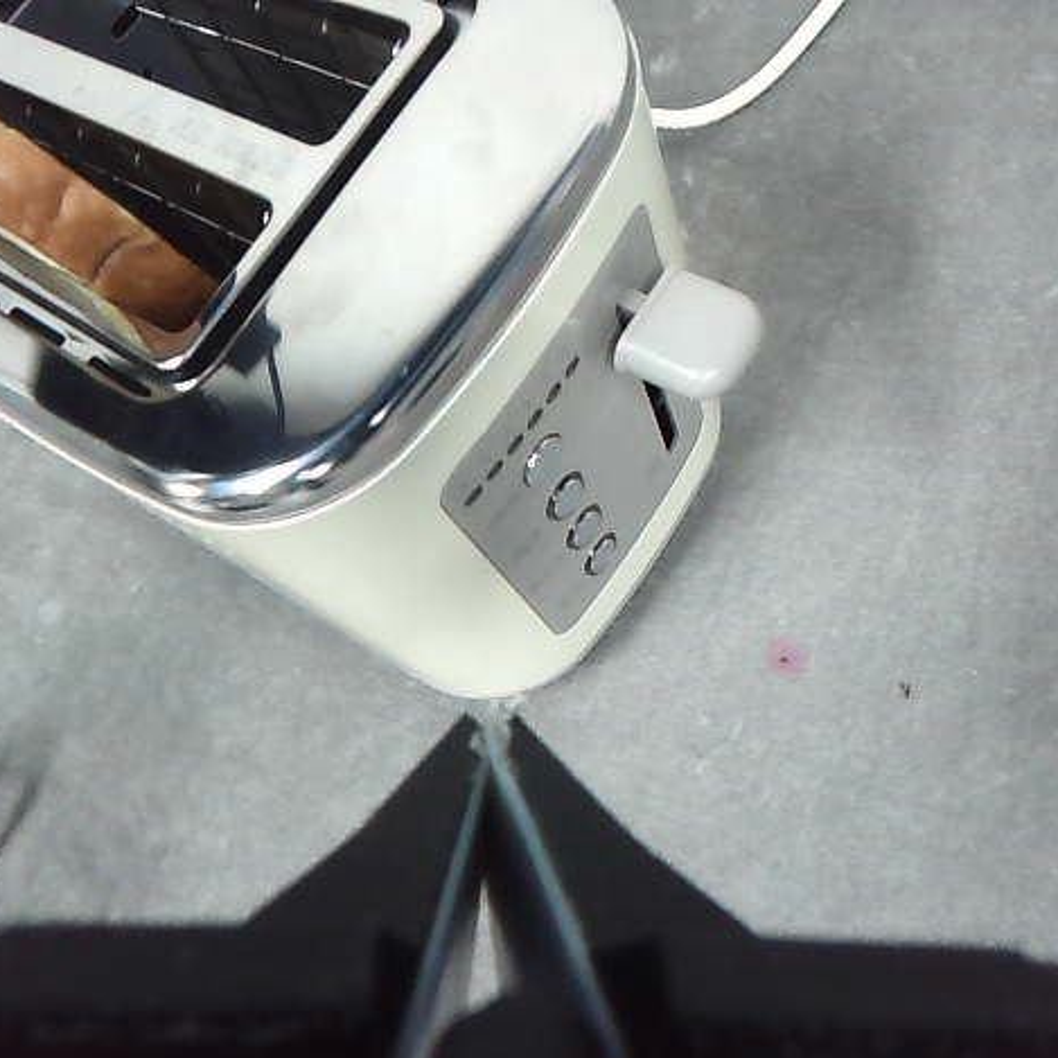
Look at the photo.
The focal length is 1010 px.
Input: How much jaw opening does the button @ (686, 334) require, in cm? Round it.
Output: 3
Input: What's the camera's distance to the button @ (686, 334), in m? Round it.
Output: 0.24
